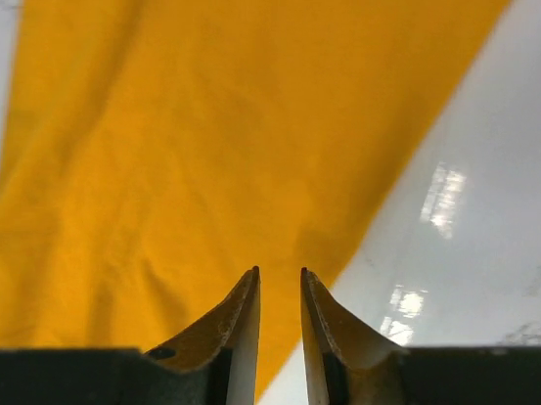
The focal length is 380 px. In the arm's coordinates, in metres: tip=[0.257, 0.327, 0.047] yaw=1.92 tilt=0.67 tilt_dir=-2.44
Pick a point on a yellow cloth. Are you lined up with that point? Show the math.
Yellow cloth: at (201, 136)
Going straight down, the gripper lands at: (298, 254)
Gap right in the image ≈ -0.045 m
Gap up in the image ≈ 0.054 m
Image right, in the arm's axes = (cos(yaw), sin(yaw)) = (cos(1.92), sin(1.92)) = (-0.342, 0.940)
Image up, in the arm's axes = (-sin(yaw), cos(yaw)) = (-0.940, -0.342)
Move = gap right × image right + gap up × image up = -0.045 × (-0.342, 0.940) + 0.054 × (-0.940, -0.342) = (-0.035, -0.061) m
New position = tip + move = (0.257, 0.327) + (-0.035, -0.061) = (0.222, 0.266) m
Distance to move = √((-0.035)² + (-0.061)²) = 0.070 m
Lined up (within 0.02 m)? 0.070 ≥ 0.02, so no
